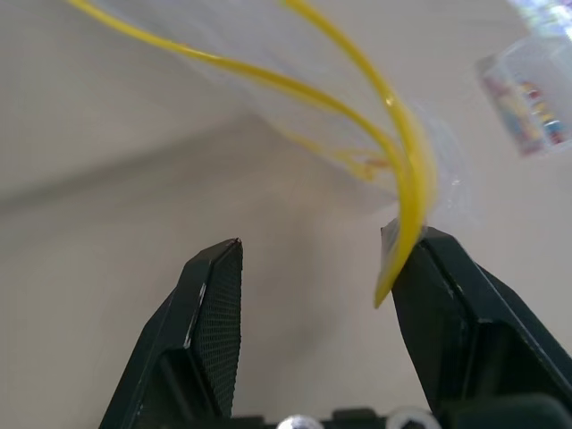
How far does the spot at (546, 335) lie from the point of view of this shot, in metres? around 0.060 metres
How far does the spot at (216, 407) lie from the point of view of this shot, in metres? around 0.070 metres
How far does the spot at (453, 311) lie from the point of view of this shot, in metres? around 0.064 metres
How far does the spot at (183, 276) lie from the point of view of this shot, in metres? around 0.075 metres
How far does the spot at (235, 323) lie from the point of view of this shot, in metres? around 0.088 metres
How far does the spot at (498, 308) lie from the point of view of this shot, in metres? around 0.062 metres
